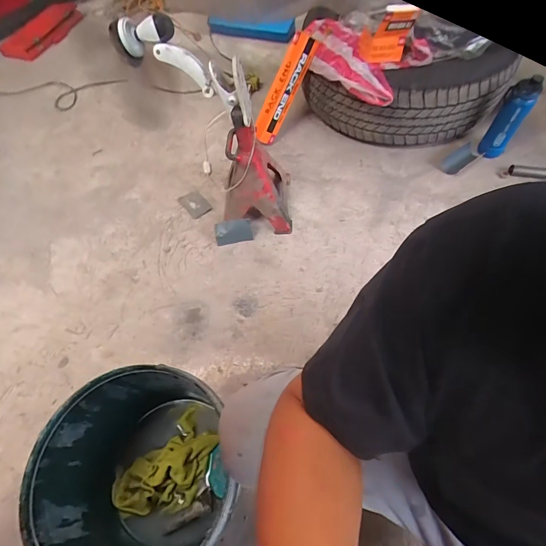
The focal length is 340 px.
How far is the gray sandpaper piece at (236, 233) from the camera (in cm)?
104.6
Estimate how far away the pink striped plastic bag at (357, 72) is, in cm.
108.1
